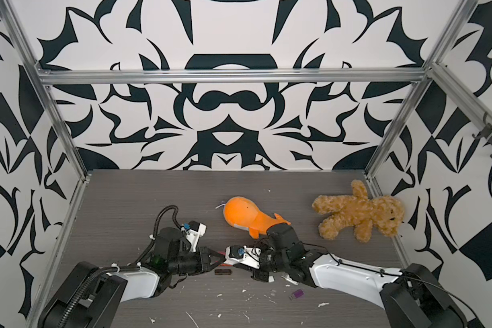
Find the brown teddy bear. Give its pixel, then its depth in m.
(384, 214), 1.000 m
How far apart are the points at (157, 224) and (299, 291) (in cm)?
48.4
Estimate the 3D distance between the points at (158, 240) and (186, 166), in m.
0.579
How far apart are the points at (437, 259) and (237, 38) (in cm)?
87.8
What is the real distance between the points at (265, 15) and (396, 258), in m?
0.847
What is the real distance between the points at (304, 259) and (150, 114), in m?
0.722
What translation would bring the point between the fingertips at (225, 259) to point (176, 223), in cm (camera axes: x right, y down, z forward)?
-13.9, -10.6, -3.0
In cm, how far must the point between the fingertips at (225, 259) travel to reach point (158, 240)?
23.6
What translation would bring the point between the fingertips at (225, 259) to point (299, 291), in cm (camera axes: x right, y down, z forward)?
22.4, 10.2, 3.8
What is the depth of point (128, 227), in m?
0.728
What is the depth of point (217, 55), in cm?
89.6
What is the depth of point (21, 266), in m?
0.894
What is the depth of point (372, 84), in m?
0.987
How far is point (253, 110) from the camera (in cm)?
105.7
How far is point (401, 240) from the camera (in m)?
1.095
